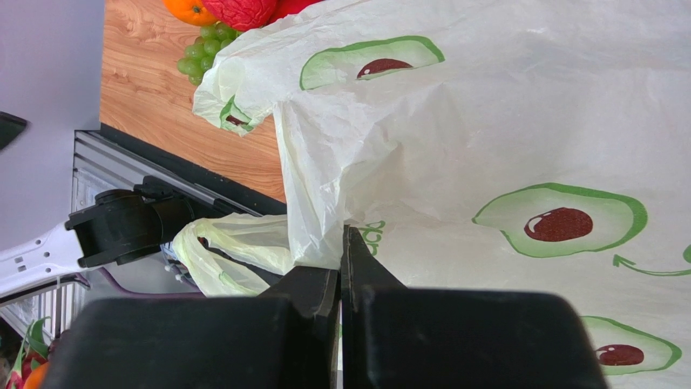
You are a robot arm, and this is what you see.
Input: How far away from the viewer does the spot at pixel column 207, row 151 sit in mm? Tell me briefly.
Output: Around 502 millimeters.
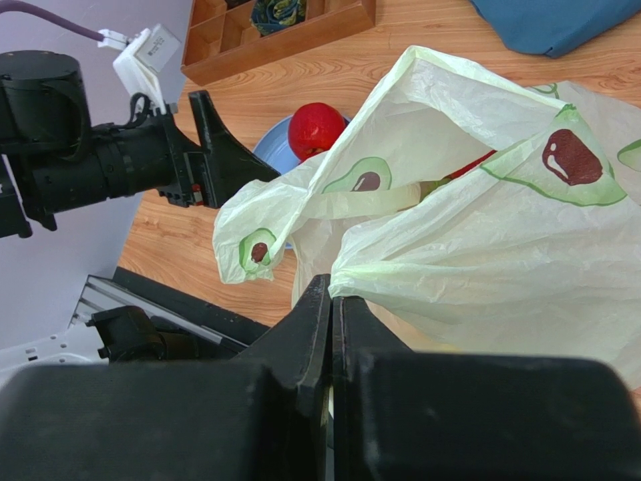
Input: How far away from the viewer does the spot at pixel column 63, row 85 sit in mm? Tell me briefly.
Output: Around 294 millimeters.
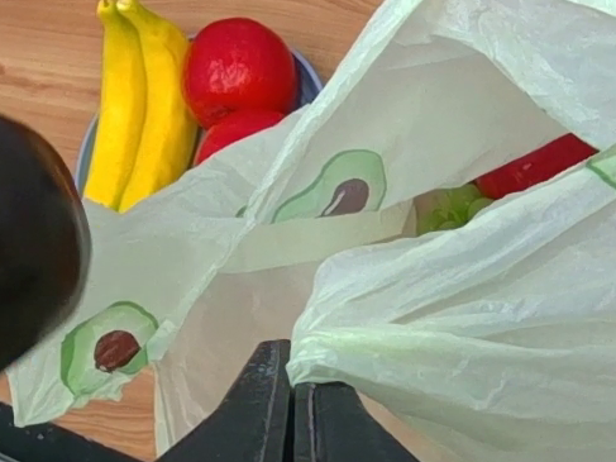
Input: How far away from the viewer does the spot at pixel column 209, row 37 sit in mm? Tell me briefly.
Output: Around 535 millimeters.
